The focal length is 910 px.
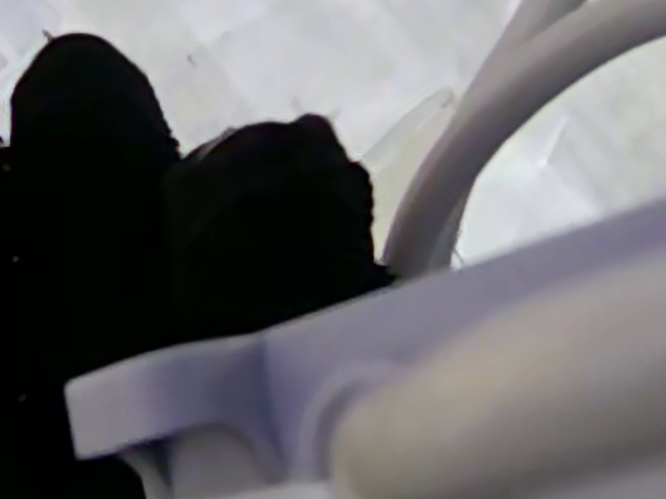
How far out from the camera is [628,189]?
2.568ft

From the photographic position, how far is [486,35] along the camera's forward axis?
699 millimetres

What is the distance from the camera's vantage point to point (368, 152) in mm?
633

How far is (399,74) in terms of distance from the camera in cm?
65.2
